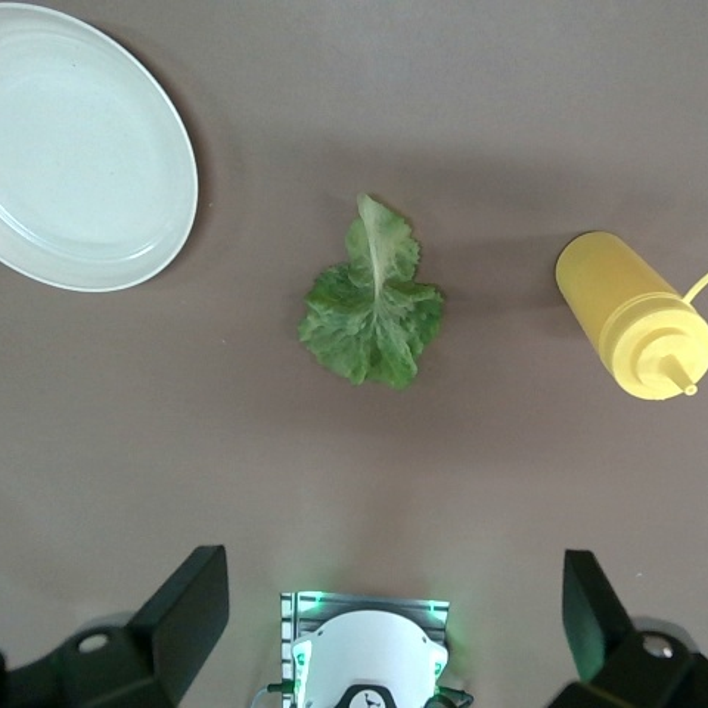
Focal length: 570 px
What does the leaf at (x=368, y=325) measure across, in centimeters? Digits only.
Answer:
10.9
